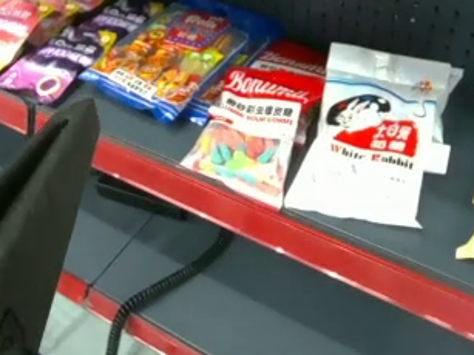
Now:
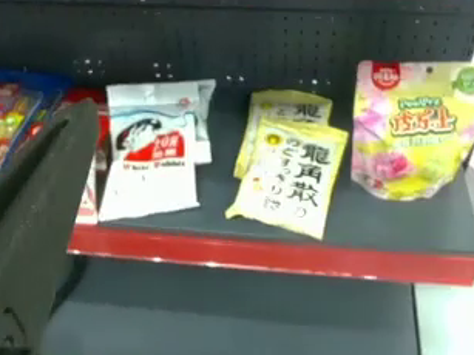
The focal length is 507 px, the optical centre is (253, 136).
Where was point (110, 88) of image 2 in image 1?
[334, 46]
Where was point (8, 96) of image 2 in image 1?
[211, 29]
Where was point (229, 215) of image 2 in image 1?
[461, 255]
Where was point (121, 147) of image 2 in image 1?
[332, 122]
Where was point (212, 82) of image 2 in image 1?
[459, 71]
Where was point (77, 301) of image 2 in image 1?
[215, 279]
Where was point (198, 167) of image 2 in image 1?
[426, 176]
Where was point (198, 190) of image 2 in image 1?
[420, 207]
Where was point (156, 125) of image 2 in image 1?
[384, 107]
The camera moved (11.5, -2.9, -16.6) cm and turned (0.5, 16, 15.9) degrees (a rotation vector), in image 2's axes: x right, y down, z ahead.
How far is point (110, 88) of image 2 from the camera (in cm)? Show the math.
In image 1: (334, 46)
Lens distortion: small
With the camera's turn undone = (334, 46) rotated by (-0.5, -16, -15.9) degrees = (166, 51)
Shift in x = 166 - 110 = 56 px
Pixels from centre = 166 - 253 = -87 px
Depth = (focal length * move right - pixels from centre * move ahead) / shift = (507 * 11.5 - (-87) * (-16.6)) / 56 = (5830.5 - 1444.2) / 56 = 4386.3 / 56 = 78.3 cm
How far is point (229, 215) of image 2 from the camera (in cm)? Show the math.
In image 1: (461, 255)
Lens distortion: small
With the camera's turn undone = (461, 255) rotated by (-0.5, -16, -15.9) degrees = (334, 212)
Shift in x = 334 - 229 = 105 px
Pixels from centre = 334 - 253 = 81 px
Depth = (focal length * move right - pixels from centre * move ahead) / shift = (507 * 11.5 - 81 * (-16.6)) / 105 = (5830.5 - (-1344.6)) / 105 = 7175.1 / 105 = 68.3 cm
